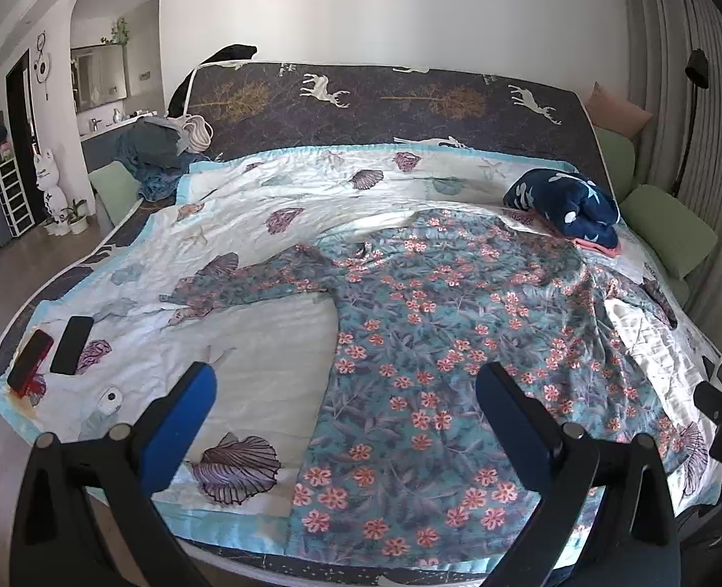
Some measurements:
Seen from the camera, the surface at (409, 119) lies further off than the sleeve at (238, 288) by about 0.528 m.
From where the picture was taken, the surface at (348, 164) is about 0.919 m away.
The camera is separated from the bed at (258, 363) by 0.342 m.
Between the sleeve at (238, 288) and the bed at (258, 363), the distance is 0.212 m.
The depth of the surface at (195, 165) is 0.959 m.
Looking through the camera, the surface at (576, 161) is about 0.955 m away.
